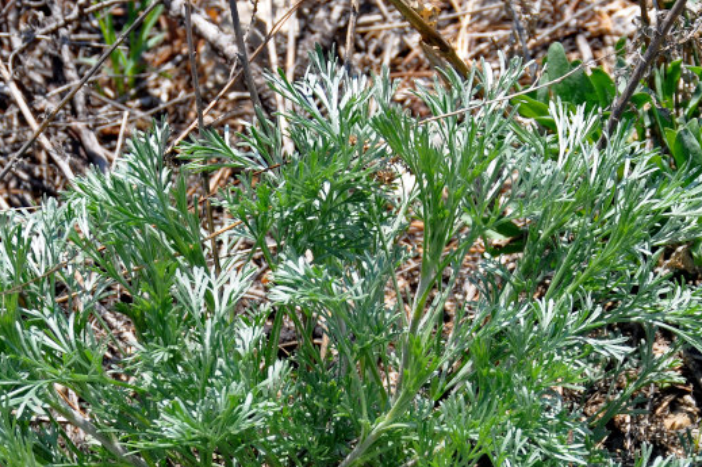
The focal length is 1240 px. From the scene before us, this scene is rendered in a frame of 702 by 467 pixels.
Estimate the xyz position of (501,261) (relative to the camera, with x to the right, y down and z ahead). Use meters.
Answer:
(0.30, 0.06, 2.54)

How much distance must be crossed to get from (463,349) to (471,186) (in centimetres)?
31

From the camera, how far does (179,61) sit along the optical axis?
13.3 ft

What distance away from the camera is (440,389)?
226 cm

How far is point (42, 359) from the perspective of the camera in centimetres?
220

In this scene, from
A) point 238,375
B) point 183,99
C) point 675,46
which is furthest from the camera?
point 183,99

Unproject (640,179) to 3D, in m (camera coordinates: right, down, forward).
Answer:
(0.56, -0.10, 2.48)

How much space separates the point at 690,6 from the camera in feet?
11.2

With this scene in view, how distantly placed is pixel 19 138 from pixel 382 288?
189 centimetres

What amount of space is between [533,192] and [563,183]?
6cm

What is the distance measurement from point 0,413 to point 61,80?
6.95 feet

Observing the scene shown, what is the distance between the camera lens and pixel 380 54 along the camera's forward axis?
400 centimetres

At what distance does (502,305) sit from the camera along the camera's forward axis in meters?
2.31

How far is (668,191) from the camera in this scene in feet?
8.12

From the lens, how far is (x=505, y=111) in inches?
107

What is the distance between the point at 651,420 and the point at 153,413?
4.22ft

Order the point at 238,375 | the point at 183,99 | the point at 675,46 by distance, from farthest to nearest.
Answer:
1. the point at 183,99
2. the point at 675,46
3. the point at 238,375

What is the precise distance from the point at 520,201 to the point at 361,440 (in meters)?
0.58

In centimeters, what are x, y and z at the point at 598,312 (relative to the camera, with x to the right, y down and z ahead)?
(46, 15, 237)

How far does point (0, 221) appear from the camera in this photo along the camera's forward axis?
241 centimetres

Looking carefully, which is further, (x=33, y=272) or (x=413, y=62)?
(x=413, y=62)

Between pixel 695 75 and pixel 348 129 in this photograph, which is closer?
pixel 348 129

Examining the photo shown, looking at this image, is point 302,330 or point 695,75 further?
point 695,75
